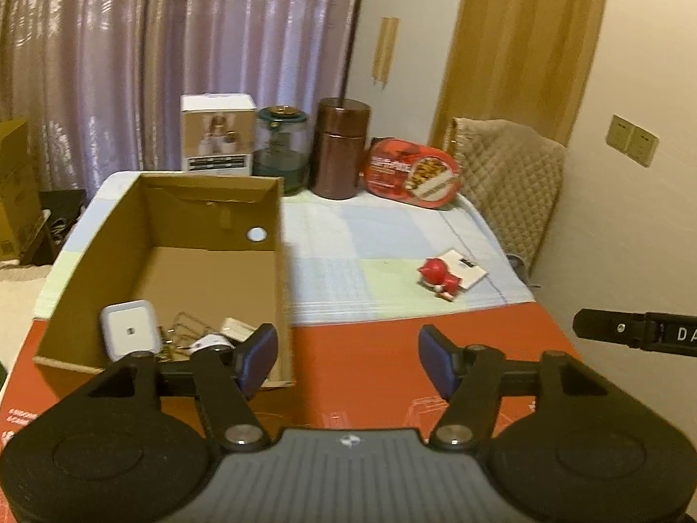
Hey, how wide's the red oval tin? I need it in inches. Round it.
5
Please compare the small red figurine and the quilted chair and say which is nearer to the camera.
small red figurine
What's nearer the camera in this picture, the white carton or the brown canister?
white carton
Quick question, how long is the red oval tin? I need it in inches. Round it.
8
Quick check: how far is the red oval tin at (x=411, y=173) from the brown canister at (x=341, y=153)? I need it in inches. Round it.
6
